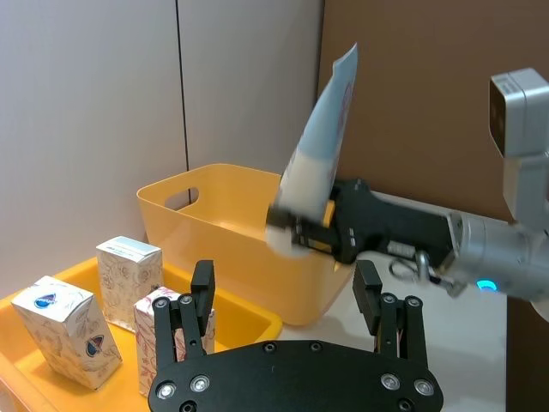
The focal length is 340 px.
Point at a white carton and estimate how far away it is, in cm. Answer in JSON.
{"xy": [62, 315], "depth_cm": 26.9}
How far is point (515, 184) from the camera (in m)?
0.23
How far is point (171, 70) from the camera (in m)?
0.50
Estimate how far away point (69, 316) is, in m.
0.27
